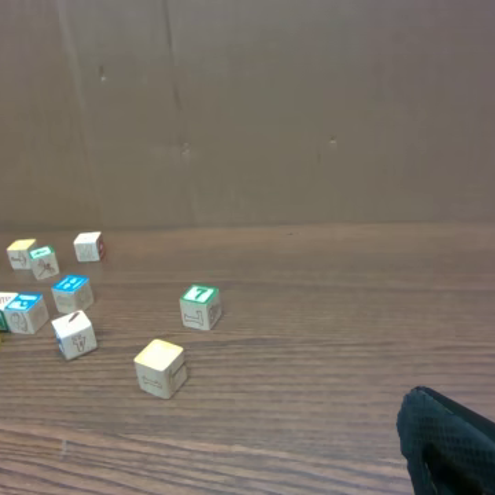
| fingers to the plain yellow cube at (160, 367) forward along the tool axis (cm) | 20 |
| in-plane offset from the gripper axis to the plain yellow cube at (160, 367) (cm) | left 2, down 16 |
